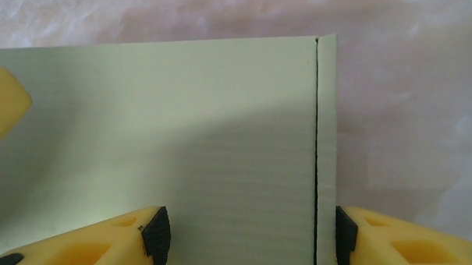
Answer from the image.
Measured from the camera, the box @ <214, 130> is 4.0 in away.
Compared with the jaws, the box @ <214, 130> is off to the left.
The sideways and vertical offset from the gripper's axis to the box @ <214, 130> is 0.5 in to the left and 0.8 in up.
